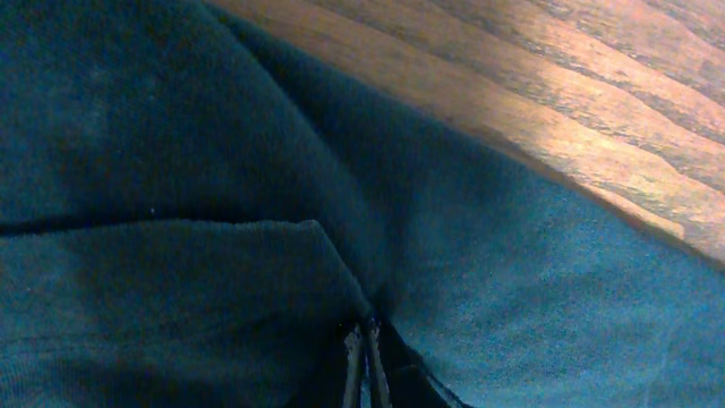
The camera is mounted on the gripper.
Query: I want to know how far the spot at (111, 226) is from the camera. [cm] A rough figure will do. Just the number.
Result: 7
Query: What's the camera's distance to the spot at (348, 31)? [cm] A rough figure will do. Just the number.
Result: 8
Query: From where this photo was taken, how far away is the spot at (472, 79)? [cm] A rough figure will do. Just the number.
Result: 9
Query: Is the spot at (99, 193) more remote from the camera than the spot at (401, 266)?
Result: no
Query: Estimate depth: the spot at (604, 337). [cm] A rough figure will do. Just the number.
Result: 12
Query: Looking at this photo, what's the depth of the spot at (102, 346)? [cm] A rough figure will do. Just the number.
Result: 8
Query: What distance separates the spot at (604, 337) from the spot at (348, 31)? [cm] A rough figure will do. Just the number.
Result: 12
